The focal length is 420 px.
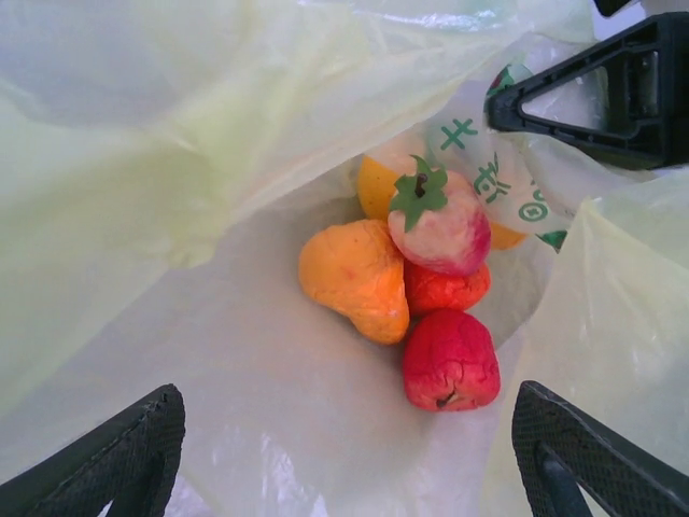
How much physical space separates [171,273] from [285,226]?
83 millimetres

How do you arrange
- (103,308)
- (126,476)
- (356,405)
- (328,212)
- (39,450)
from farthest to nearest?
(328,212) > (356,405) > (103,308) > (39,450) > (126,476)

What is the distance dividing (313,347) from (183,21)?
0.889 ft

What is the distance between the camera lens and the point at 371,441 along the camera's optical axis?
26.1 centimetres

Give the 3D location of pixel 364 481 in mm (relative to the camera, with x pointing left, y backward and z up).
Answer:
(-13, -249, -131)

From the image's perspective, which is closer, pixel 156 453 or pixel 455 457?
pixel 156 453

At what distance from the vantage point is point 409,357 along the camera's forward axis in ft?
0.873

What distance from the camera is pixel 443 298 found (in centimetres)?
27.2

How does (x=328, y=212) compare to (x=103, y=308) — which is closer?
(x=103, y=308)

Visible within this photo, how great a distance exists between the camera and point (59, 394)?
20.7 centimetres

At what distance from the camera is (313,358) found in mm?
267

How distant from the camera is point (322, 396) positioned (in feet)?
0.851

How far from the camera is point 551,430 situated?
0.078 meters

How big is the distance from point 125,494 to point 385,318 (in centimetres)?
19.6

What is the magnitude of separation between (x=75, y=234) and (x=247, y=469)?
0.535 feet

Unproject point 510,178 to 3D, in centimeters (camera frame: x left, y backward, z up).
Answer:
(-9.3, -23.3, 4.5)

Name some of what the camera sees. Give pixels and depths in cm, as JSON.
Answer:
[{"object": "fruits", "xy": [431, 292], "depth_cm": 27.2}]

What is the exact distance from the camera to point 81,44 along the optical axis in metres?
0.291
